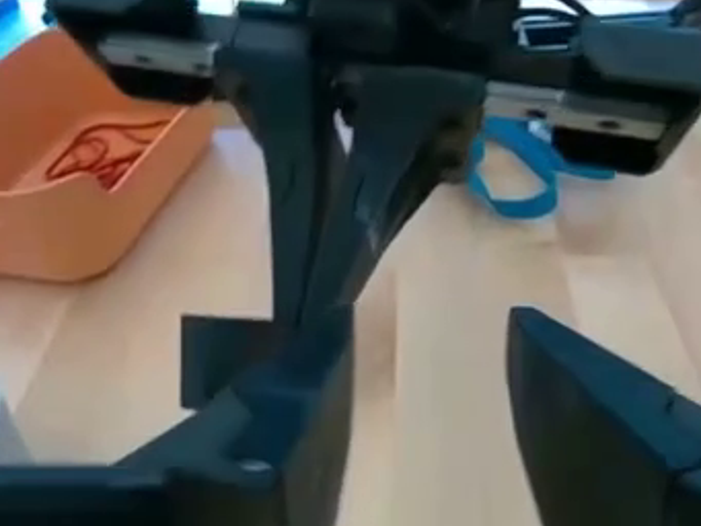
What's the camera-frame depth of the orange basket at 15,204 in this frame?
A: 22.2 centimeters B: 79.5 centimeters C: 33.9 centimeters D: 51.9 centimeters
C

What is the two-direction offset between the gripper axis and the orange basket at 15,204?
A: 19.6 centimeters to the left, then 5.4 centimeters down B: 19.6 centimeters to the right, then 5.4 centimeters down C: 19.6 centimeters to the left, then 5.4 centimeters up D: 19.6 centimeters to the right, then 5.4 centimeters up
A

